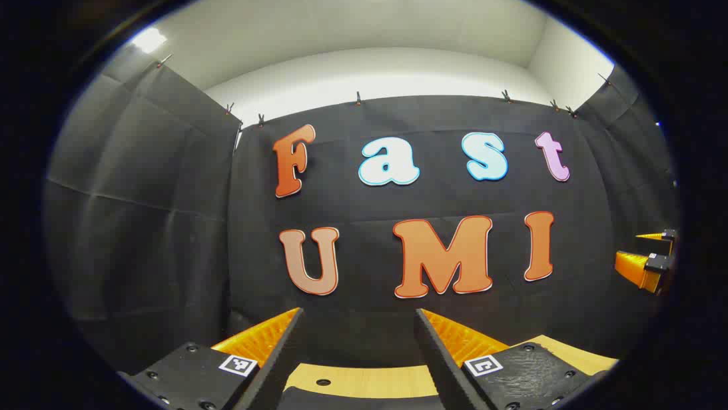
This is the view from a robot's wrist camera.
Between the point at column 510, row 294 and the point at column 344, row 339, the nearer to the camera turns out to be the point at column 510, row 294.
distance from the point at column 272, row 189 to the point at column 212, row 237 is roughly 40.2 centimeters
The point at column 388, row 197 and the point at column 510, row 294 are 61.3 centimeters apart.
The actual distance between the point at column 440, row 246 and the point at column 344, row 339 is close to 57.4 centimeters.
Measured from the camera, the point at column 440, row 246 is 69.4 centimeters away.
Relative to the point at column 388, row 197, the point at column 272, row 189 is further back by 17.3 centimeters.
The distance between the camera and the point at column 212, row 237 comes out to 81.6 centimeters.
